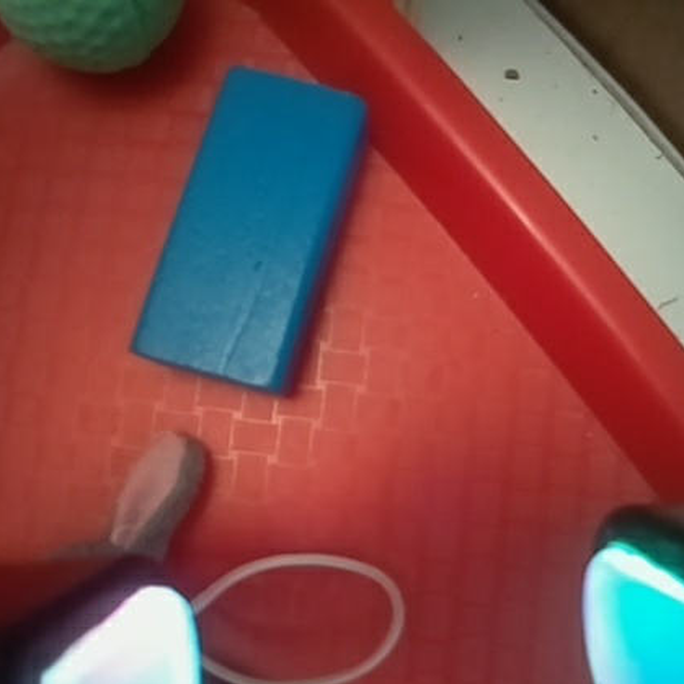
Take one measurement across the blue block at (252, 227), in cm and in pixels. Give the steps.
Physical span ≈ 3.0 cm
Edge pixels: (179, 204), (332, 252)
Apparent span = √((332 - 179)² + (252 - 204)²) = 160 px
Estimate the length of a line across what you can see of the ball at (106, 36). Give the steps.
Physical span ≈ 3.0 cm
Edge pixels: (13, 36), (167, 36)
Apparent span = 167 - 13 = 154 px
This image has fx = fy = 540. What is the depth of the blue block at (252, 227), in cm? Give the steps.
Distance = focal length × physical span / apparent span = 540 × 3.0 / 160 = 10.1 cm
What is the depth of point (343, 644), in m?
0.112
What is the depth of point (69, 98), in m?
0.114
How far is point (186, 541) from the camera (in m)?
0.111
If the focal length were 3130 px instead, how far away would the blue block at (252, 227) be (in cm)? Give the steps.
Distance = focal length × physical span / apparent span = 3130 × 3.0 / 160 = 58.7 cm
